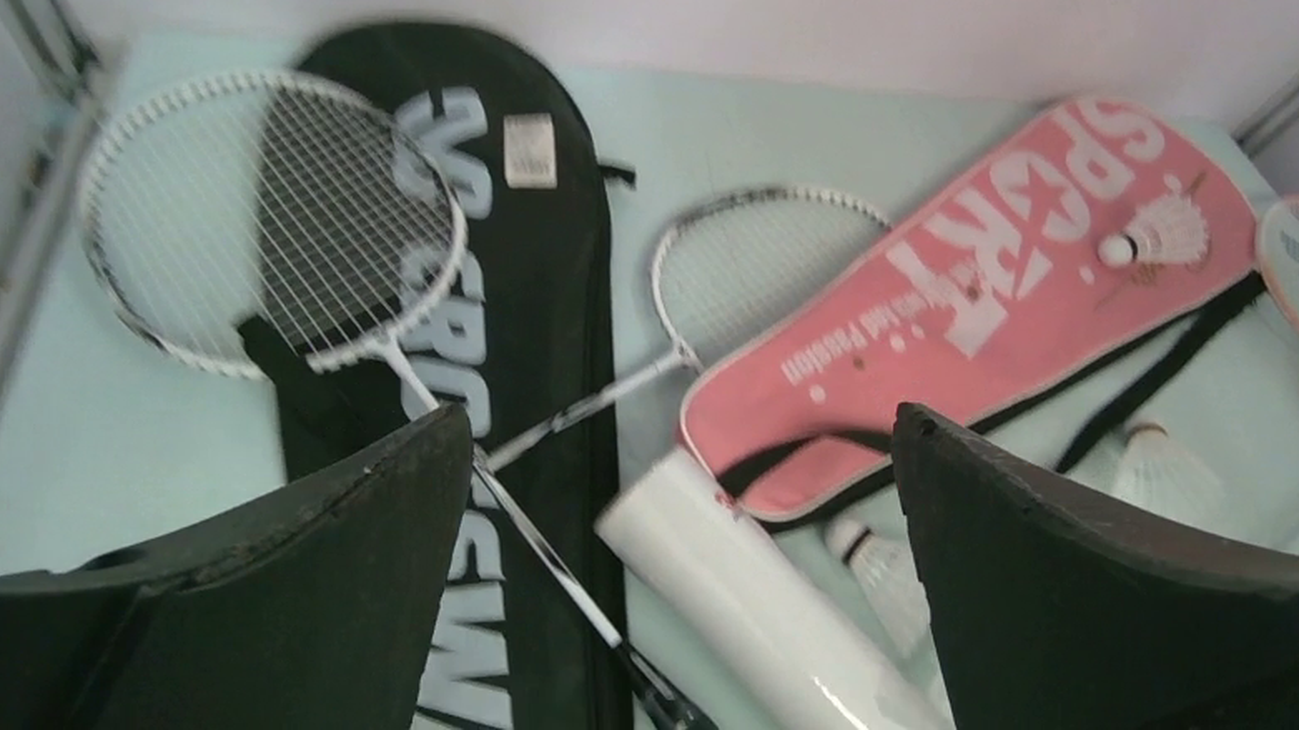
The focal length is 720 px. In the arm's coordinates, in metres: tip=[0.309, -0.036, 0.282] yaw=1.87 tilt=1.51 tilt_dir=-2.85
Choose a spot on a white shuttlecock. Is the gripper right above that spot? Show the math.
White shuttlecock: at (879, 559)
Going straight down, the gripper lands at: (573, 669)
Error right in the picture ≈ 0.168 m
Error up in the picture ≈ 0.061 m
Picture right, in the arm's axes = (cos(yaw), sin(yaw)) = (cos(1.87), sin(1.87)) = (-0.295, 0.956)
Picture up, in the arm's axes = (-sin(yaw), cos(yaw)) = (-0.956, -0.295)
Move = error right × picture right + error up × picture up = 0.168 × (-0.295, 0.956) + 0.061 × (-0.956, -0.295) = (-0.108, 0.143) m
Goal = tip + move = (0.309, -0.036) + (-0.108, 0.143) = (0.201, 0.107) m
Distance to move = √((-0.108)² + 0.143²) = 0.179 m
Lined up (within 0.02 m)? 0.179 ≥ 0.02, so no
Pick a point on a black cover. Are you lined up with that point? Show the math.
Black cover: at (511, 346)
Going straight down, the gripper lands at: (573, 669)
Error right in the picture ≈ -0.057 m
Error up in the picture ≈ 0.184 m
Picture right, in the arm's axes = (cos(yaw), sin(yaw)) = (cos(1.87), sin(1.87)) = (-0.295, 0.956)
Picture up, in the arm's axes = (-sin(yaw), cos(yaw)) = (-0.956, -0.295)
Move = error right × picture right + error up × picture up = -0.057 × (-0.295, 0.956) + 0.184 × (-0.956, -0.295) = (-0.159, -0.109) m
Goal = tip + move = (0.309, -0.036) + (-0.159, -0.109) = (0.150, -0.145) m
Distance to move = √((-0.159)² + (-0.109)²) = 0.193 m
Lined up (within 0.02 m)? 0.193 ≥ 0.02, so no
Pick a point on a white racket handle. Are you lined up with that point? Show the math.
White racket handle: at (677, 360)
Going straight down, the gripper lands at: (573, 669)
Error right in the picture ≈ 0.050 m
Error up in the picture ≈ 0.188 m
Picture right, in the arm's axes = (cos(yaw), sin(yaw)) = (cos(1.87), sin(1.87)) = (-0.295, 0.956)
Picture up, in the arm's axes = (-sin(yaw), cos(yaw)) = (-0.956, -0.295)
Move = error right × picture right + error up × picture up = 0.050 × (-0.295, 0.956) + 0.188 × (-0.956, -0.295) = (-0.194, -0.008) m
Goal = tip + move = (0.309, -0.036) + (-0.194, -0.008) = (0.115, -0.044) m
Distance to move = √((-0.194)² + (-0.008)²) = 0.194 m
Lined up (within 0.02 m)? 0.194 ≥ 0.02, so no
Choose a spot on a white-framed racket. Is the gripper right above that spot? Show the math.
White-framed racket: at (760, 246)
Going straight down, the gripper lands at: (573, 669)
Error right in the picture ≈ 0.115 m
Error up in the picture ≈ 0.307 m
Picture right, in the arm's axes = (cos(yaw), sin(yaw)) = (cos(1.87), sin(1.87)) = (-0.295, 0.956)
Picture up, in the arm's axes = (-sin(yaw), cos(yaw)) = (-0.956, -0.295)
Move = error right × picture right + error up × picture up = 0.115 × (-0.295, 0.956) + 0.307 × (-0.956, -0.295) = (-0.327, 0.019) m
Goal = tip + move = (0.309, -0.036) + (-0.327, 0.019) = (-0.018, -0.017) m
Distance to move = √((-0.327)² + 0.019²) = 0.328 m
Lined up (within 0.02 m)? 0.328 ≥ 0.02, so no
